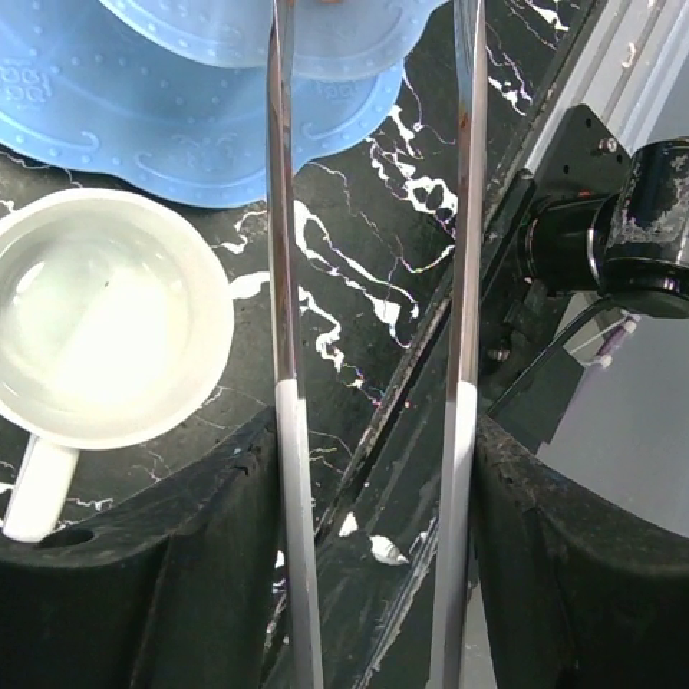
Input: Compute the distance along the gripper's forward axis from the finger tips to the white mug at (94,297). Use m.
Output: 0.113
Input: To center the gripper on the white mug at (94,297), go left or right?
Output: left
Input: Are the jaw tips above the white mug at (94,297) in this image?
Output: no
